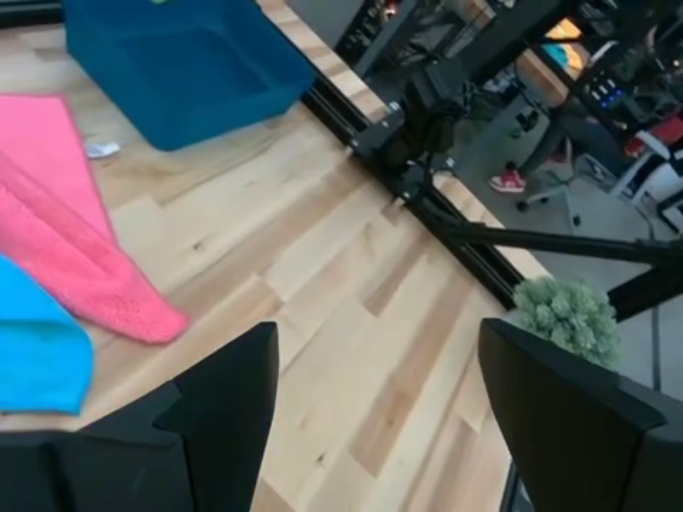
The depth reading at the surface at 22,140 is 40.9 cm.
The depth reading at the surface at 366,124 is 72.6 cm.
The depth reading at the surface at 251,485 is 8.4 cm.
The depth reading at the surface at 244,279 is 46.7 cm.
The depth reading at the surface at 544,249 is 64.3 cm.
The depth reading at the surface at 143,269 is 41.1 cm.
